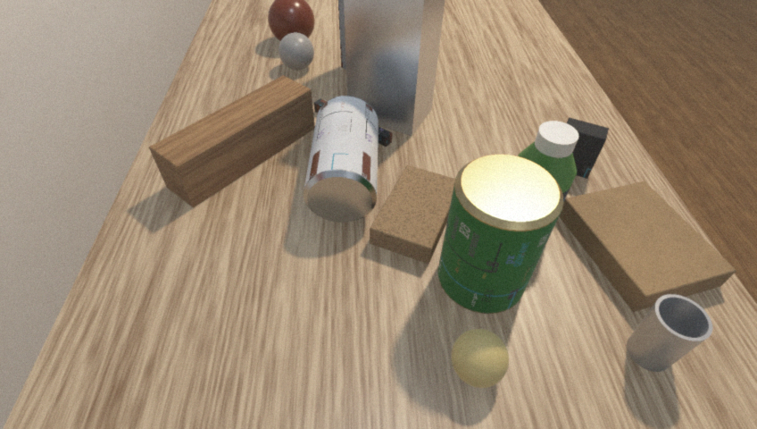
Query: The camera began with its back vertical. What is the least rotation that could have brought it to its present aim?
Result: 47 degrees
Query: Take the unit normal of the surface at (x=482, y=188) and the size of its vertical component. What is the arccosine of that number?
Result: 0 degrees
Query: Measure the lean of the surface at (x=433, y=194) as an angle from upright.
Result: 90 degrees
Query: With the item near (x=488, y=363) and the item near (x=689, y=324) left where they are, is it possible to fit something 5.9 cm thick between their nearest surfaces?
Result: yep
